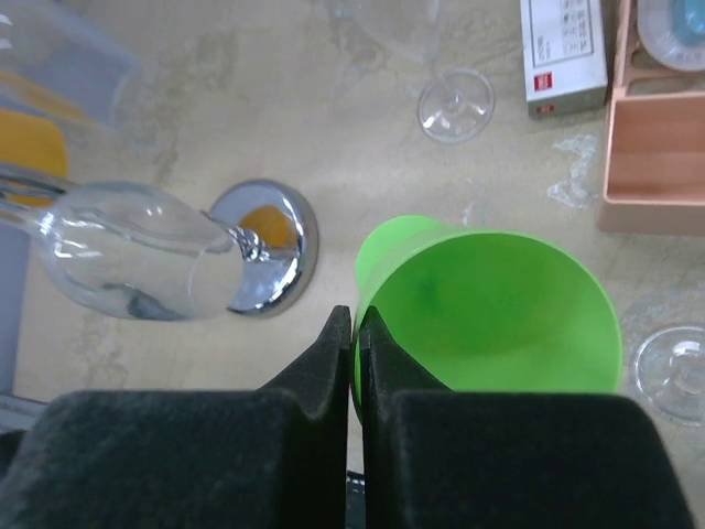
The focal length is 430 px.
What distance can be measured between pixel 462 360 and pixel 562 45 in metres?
0.271

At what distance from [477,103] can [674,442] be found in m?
0.301

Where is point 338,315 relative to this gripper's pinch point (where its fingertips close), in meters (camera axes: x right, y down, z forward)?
(-0.005, -0.002, -0.016)

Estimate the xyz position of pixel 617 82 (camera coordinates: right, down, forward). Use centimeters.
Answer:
(15.5, -11.3, 25.7)

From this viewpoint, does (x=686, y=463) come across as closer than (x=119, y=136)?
Yes

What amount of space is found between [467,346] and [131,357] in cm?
49.1

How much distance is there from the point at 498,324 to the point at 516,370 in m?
0.019

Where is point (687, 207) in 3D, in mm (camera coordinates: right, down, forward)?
(184, -35, 239)

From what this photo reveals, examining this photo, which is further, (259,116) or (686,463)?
(259,116)

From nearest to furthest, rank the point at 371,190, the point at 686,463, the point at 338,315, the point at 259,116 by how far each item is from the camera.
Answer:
1. the point at 338,315
2. the point at 686,463
3. the point at 371,190
4. the point at 259,116

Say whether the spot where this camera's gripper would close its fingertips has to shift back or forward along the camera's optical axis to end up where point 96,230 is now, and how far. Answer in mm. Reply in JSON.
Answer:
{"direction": "forward", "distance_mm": 106}

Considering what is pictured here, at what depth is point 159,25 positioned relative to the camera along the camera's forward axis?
584 mm

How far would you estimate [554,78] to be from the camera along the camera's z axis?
0.319 metres

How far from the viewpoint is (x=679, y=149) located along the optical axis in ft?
0.989

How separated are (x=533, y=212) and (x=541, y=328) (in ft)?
0.684

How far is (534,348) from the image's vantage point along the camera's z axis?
0.548ft

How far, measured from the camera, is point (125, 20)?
0.619 meters

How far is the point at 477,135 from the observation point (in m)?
0.377

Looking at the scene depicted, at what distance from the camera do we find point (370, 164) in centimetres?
41.9

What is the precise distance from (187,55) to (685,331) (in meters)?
0.605

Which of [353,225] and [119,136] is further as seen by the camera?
[119,136]

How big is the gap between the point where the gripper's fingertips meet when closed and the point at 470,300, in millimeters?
57

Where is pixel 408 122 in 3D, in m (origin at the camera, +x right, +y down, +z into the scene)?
(0.045, -0.139, 0.406)

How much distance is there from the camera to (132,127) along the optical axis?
584 millimetres

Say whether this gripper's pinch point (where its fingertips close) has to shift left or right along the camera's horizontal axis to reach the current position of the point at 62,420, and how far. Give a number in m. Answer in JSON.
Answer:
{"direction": "left", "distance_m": 0.022}

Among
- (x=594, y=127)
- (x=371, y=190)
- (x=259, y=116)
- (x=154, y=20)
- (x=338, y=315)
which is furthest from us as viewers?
(x=154, y=20)

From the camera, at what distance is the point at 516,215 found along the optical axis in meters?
0.355
